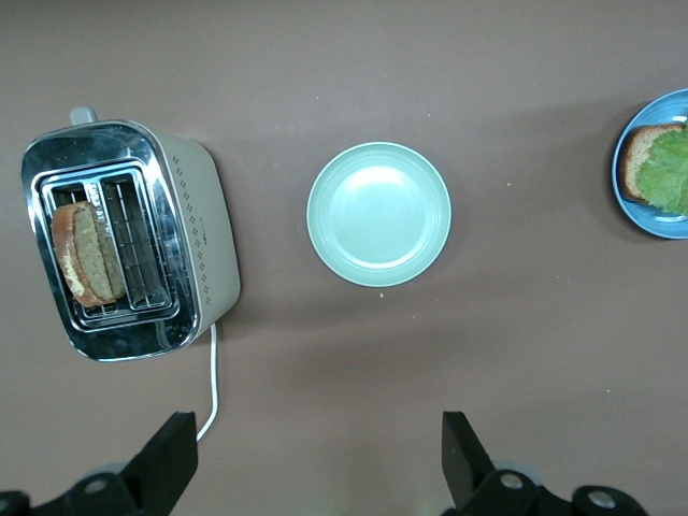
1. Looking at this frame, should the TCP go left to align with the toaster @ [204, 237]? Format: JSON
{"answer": true}
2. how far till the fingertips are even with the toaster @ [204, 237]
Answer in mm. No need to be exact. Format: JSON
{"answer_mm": 328}
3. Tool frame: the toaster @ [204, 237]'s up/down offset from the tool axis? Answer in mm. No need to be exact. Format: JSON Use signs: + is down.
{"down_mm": -64}
